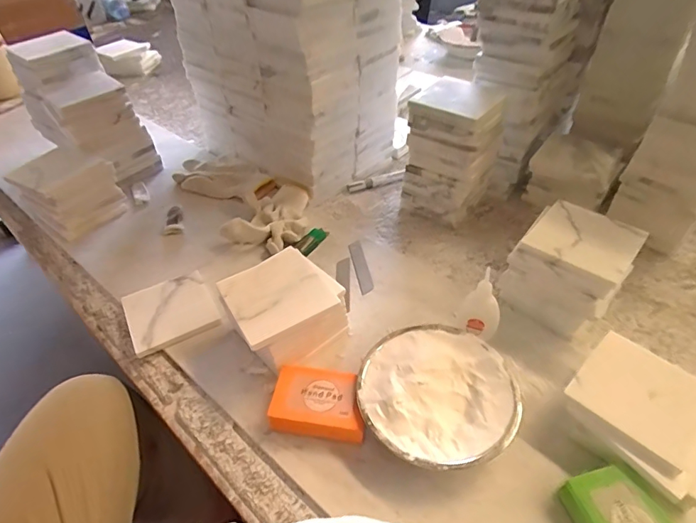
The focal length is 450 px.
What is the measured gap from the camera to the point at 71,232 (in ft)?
2.341

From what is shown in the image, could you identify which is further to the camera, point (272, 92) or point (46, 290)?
point (46, 290)

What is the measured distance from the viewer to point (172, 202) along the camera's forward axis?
75.5 cm

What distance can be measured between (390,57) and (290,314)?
1.522 feet

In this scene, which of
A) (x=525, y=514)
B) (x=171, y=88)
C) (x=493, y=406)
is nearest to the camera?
(x=525, y=514)

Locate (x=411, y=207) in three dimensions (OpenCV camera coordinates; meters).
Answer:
(0.100, -0.086, 0.716)

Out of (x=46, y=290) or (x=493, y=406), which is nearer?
(x=493, y=406)

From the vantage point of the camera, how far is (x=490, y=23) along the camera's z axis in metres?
0.615

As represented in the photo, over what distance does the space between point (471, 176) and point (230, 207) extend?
1.252 feet

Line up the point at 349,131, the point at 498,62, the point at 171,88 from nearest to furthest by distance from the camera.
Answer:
the point at 498,62, the point at 349,131, the point at 171,88

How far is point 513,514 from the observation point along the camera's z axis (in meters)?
0.388

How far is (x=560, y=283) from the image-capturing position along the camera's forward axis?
48.8cm

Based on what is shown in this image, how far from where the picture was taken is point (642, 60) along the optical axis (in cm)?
63.4

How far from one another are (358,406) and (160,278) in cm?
34.2

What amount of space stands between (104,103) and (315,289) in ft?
1.609

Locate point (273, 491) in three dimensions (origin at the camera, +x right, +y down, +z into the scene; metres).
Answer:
(-0.069, 0.214, 0.423)

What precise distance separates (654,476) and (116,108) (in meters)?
0.821

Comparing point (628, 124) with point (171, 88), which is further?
point (171, 88)

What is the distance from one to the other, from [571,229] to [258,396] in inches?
15.31

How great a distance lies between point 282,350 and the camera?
0.473 metres

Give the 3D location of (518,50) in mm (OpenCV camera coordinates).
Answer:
(230, -285, 614)

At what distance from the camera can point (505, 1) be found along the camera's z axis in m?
0.582

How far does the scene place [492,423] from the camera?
41.7 centimetres
